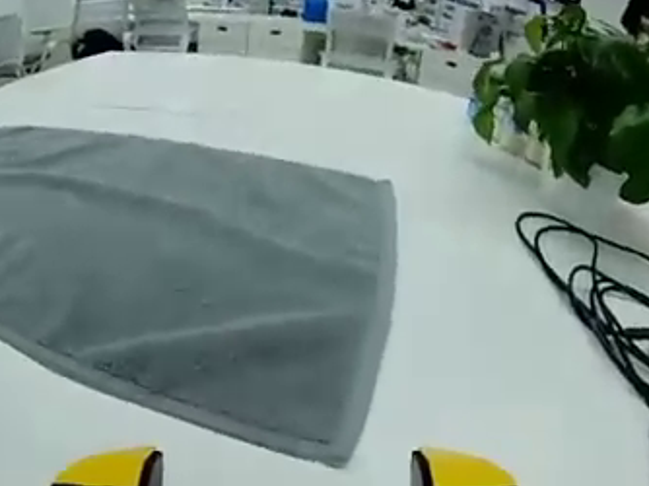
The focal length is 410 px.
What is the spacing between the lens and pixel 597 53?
0.367 metres

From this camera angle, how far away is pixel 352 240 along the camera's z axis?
1.161 ft

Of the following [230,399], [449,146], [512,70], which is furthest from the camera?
[449,146]

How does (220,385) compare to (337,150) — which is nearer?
(220,385)

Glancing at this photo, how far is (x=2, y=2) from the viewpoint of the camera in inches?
105.28

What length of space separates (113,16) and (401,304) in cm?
318.5

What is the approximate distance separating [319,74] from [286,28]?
1.921 metres

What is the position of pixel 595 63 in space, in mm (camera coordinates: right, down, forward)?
(321, -212, 369)

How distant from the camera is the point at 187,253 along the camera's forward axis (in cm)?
30.3

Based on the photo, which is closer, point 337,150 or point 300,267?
point 300,267

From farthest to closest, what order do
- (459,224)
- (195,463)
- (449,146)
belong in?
1. (449,146)
2. (459,224)
3. (195,463)

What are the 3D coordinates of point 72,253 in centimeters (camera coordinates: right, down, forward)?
(-19.6, 0.6, 28.0)

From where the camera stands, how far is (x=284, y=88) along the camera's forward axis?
80.5 cm

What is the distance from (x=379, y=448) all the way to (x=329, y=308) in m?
0.107

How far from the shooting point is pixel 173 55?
1097 millimetres

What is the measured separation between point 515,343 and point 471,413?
0.271 ft

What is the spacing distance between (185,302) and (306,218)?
148 millimetres

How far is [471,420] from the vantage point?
0.708 ft

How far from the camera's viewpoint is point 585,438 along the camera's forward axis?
20.9 centimetres

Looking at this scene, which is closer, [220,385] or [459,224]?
[220,385]

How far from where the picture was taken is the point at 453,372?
0.809 feet

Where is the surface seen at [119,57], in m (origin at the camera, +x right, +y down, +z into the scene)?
(-0.606, -0.585, 1.055)

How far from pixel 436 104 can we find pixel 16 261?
2.913ft
